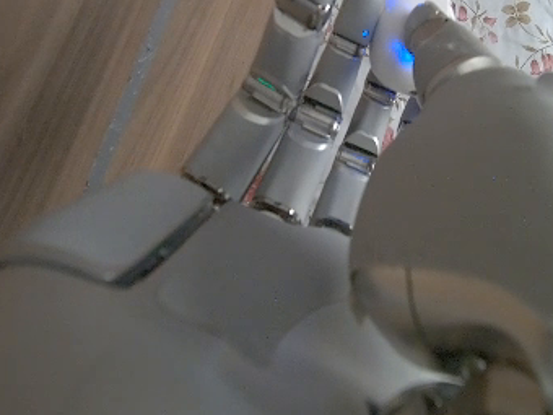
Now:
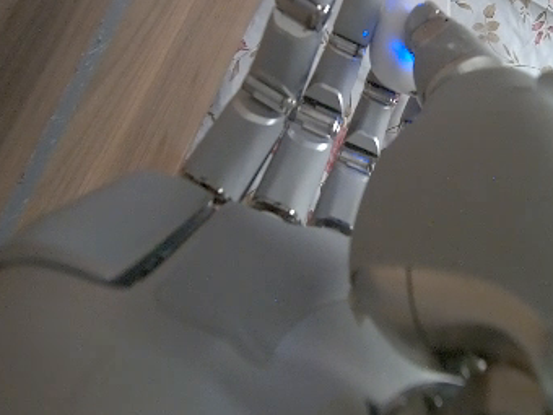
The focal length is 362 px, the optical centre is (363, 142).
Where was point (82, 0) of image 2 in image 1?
[132, 10]
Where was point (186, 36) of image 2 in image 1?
[223, 42]
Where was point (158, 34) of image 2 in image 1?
[199, 41]
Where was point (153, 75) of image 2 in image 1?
[195, 82]
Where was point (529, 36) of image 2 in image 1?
out of view
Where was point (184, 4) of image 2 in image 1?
[220, 9]
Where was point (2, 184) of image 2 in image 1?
[70, 192]
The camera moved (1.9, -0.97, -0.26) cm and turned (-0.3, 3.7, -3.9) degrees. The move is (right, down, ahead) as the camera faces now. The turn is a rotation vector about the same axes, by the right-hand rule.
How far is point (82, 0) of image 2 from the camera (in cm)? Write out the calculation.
Same point in image 1: (132, 10)
Lens distortion: small, but non-square pixels can throw off triangulation
Depth ~ 24.7 cm
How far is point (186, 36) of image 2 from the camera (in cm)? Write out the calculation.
Same point in image 1: (223, 42)
Lens distortion: small, but non-square pixels can throw off triangulation
Depth ~ 39.4 cm
